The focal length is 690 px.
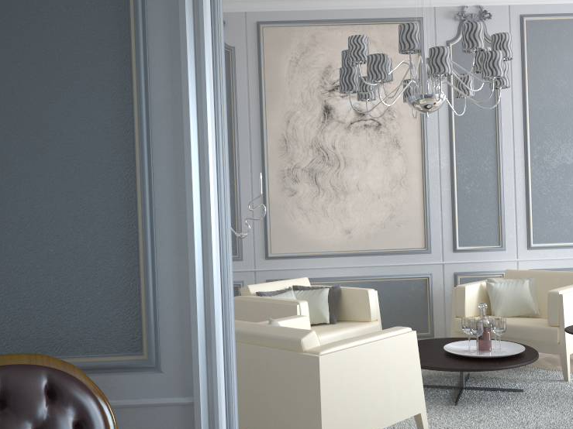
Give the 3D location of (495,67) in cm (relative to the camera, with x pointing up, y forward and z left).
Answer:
(78, 359, -111)

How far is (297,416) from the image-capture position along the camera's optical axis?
9.11 feet

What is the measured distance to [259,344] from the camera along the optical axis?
9.80 ft

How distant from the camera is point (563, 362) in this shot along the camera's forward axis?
4135 millimetres

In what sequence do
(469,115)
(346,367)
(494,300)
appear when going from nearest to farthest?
(346,367)
(494,300)
(469,115)

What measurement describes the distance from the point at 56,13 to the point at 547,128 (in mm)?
4447

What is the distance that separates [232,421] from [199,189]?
0.61 m

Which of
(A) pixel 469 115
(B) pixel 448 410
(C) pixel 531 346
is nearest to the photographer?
(B) pixel 448 410

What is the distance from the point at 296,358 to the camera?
2793 mm

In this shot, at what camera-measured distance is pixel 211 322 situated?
5.62ft

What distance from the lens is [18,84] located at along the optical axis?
171cm

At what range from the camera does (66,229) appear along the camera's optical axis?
5.60 feet

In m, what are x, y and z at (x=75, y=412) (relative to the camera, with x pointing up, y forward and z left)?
(-0.44, 1.55, 0.47)

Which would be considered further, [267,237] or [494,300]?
[267,237]

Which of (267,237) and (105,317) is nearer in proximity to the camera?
(105,317)

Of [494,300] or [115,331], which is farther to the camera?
[494,300]

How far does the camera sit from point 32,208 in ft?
5.60

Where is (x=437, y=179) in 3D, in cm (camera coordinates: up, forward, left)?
(28, 532, -118)

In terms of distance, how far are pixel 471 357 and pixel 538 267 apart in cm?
175

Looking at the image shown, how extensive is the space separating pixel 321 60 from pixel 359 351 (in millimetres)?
3025

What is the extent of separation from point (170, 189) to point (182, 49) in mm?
341

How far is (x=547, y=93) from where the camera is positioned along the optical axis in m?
5.30

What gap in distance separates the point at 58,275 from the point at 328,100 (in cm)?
387
